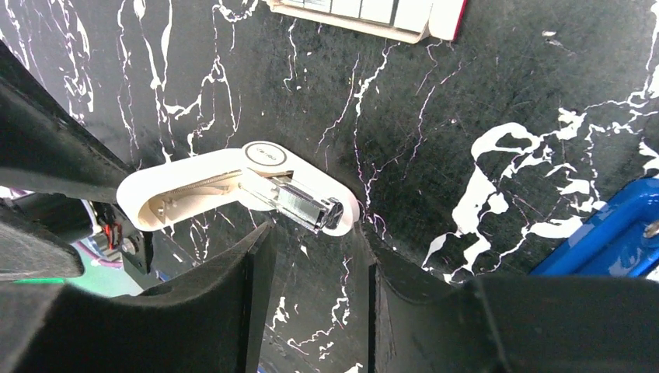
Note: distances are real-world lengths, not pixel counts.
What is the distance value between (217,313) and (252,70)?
0.13 metres

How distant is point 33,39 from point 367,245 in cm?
37.5

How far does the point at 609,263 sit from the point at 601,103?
0.05m

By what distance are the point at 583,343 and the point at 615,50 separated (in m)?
0.10

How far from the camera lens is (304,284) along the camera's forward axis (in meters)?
0.22

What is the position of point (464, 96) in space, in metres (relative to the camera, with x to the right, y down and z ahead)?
(0.049, -0.034, 0.121)

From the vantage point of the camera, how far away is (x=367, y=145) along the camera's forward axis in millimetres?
151

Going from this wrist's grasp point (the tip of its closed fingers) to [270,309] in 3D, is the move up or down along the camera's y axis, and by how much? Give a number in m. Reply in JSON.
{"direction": "down", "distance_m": 0.072}

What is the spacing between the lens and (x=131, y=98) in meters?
0.25

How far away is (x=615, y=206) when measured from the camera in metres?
0.10

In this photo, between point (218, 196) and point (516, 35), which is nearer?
point (516, 35)

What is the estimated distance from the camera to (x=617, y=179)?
0.11 metres

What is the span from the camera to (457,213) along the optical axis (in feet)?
0.46

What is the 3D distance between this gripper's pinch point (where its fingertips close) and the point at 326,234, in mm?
40

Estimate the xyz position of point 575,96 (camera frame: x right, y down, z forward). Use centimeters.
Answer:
(7.6, -2.9, 10.4)

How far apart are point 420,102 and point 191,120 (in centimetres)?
15.1

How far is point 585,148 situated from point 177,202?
0.503ft

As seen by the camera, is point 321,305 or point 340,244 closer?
point 340,244

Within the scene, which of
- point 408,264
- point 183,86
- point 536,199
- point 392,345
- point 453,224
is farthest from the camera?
point 183,86

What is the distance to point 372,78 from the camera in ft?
0.45

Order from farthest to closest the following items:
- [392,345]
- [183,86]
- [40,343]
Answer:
[183,86]
[392,345]
[40,343]

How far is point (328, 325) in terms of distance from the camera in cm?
21.8

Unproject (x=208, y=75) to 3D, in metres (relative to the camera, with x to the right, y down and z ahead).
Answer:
(-0.069, -0.065, 0.192)

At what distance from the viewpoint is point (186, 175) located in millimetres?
141

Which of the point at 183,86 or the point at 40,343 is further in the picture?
the point at 183,86

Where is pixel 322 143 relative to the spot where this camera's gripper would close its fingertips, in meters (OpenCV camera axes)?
(0.004, -0.040, 0.016)

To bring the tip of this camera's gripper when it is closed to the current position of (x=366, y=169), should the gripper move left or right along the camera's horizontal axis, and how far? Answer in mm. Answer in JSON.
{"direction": "right", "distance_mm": 25}
